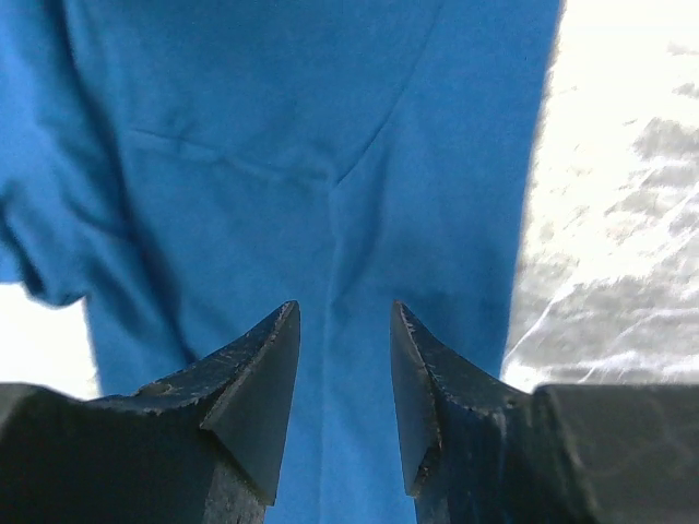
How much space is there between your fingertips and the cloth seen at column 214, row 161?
approximately 10.2cm
